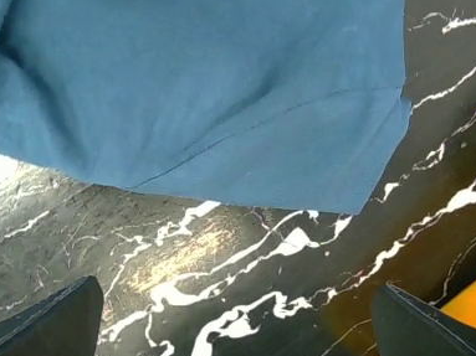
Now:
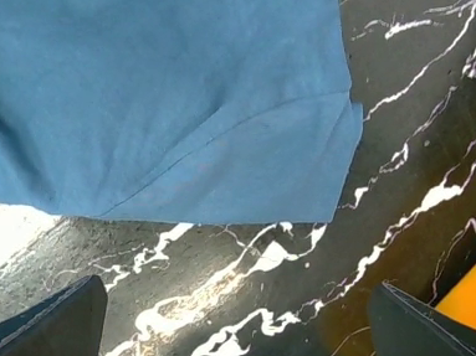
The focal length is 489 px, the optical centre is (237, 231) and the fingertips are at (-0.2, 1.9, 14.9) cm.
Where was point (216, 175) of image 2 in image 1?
[255, 158]
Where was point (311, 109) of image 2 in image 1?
[361, 102]
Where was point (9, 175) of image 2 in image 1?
[42, 136]
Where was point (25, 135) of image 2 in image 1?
[64, 97]
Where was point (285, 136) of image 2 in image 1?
[330, 126]
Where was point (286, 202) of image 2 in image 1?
[320, 191]
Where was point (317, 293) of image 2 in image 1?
[332, 281]
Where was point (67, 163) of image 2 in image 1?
[105, 131]
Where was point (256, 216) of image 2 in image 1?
[287, 202]
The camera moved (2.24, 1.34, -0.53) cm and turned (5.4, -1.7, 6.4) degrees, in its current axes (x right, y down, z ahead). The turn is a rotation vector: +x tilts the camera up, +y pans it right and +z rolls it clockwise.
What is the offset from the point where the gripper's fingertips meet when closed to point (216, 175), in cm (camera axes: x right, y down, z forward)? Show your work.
Match in image 1: (255, 158)
Lens distortion: small
Without the rotation = (255, 158) rotated by (-5.4, 1.7, -6.4) degrees = (264, 202)
Parallax in x = 264 − 216 = 48 px
Pixels from centre = 264 − 237 = 27 px
Depth = (focal length × move right − pixels from centre × move ahead) ÷ parallax = (489 × 2.24 − 27 × (-0.53)) ÷ 48 = (1095.36 − (-14.31)) ÷ 48 = 1109.67 ÷ 48 = 23.1 cm
Right of the camera = (x − centre x) × depth ÷ focal length = (216 − 237) × 23.1 ÷ 489 = -1.0 cm
Down from the camera = (y − centre y) × depth ÷ focal length = (175 − 231) × 23.1 ÷ 489 = -2.6 cm
From the fingertips = (right, down, depth) − fingertips = (-1.0, -2.6, 23.1) − (-0.2, 1.9, 14.9) = (-0.8, -4.5, 8.2) cm
Between the fingers? no
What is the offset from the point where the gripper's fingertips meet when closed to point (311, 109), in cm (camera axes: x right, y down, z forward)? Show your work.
Match in image 1: (361, 102)
Lens distortion: small
Without the rotation = (361, 102) rotated by (-5.4, 1.7, -6.4) degrees = (361, 136)
Parallax in x = 361 − 311 = 50 px
Pixels from centre = 361 − 237 = 124 px
Depth = (focal length × move right − pixels from centre × move ahead) ÷ parallax = (489 × 2.24 − 124 × (-0.53)) ÷ 50 = (1095.36 − (-65.72)) ÷ 50 = 1161.08 ÷ 50 = 23.2 cm
Right of the camera = (x − centre x) × depth ÷ focal length = (311 − 237) × 23.2 ÷ 489 = 3.5 cm
Down from the camera = (y − centre y) × depth ÷ focal length = (109 − 231) × 23.2 ÷ 489 = -5.8 cm
From the fingertips = (right, down, depth) − fingertips = (3.5, -5.8, 23.2) − (-0.2, 1.9, 14.9) = (3.7, -7.7, 8.3) cm
Between the fingers? no
